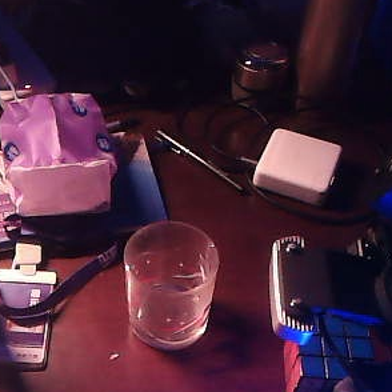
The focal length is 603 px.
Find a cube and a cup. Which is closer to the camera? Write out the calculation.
Cube: pixel (317, 375), depth ≈ 45.4 cm
Cup: pixel (169, 284), depth ≈ 53.4 cm
Depths: 45.4 < 53.4
Answer: cube
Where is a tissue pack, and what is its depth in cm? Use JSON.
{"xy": [57, 152], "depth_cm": 58.6}
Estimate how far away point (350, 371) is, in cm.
41.9
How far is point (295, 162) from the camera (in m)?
0.662
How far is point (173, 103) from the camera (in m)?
0.781
